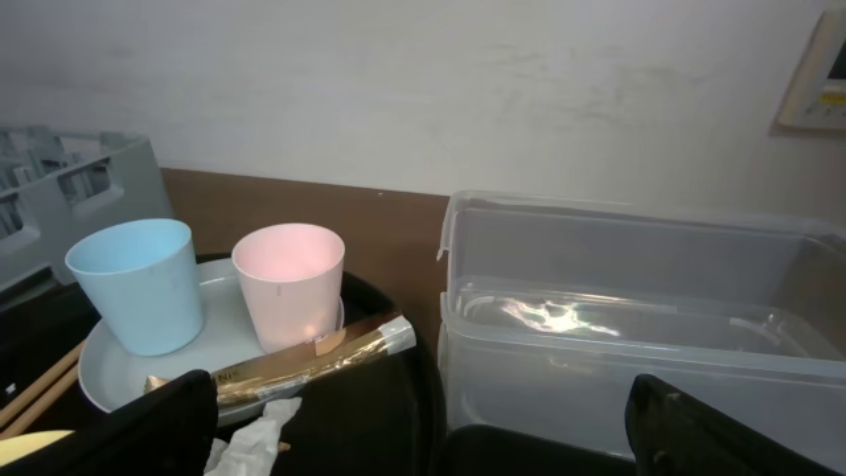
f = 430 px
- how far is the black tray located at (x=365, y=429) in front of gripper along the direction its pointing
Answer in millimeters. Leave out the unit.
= 128
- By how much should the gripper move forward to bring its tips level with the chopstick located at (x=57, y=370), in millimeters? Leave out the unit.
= 164
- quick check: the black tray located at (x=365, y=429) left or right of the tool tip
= left
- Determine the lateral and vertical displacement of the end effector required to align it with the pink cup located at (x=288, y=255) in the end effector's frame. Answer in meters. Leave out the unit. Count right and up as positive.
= [-0.103, -0.080]
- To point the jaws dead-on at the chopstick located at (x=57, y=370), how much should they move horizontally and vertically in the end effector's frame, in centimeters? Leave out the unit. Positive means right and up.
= [-26.1, -14.3]
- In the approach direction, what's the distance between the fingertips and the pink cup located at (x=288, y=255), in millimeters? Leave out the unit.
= 225
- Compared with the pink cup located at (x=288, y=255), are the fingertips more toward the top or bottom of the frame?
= bottom
